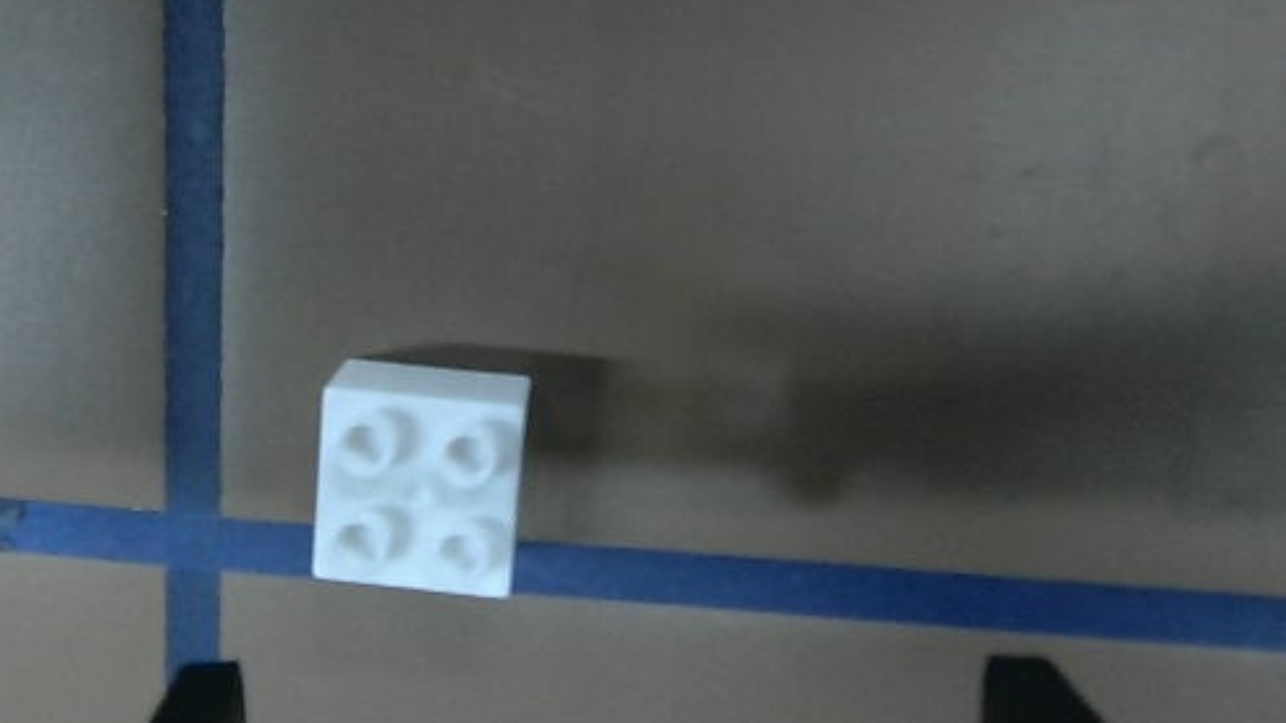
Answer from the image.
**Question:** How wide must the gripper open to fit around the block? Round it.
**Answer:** 0.03 metres

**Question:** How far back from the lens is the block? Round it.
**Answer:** 0.19 metres

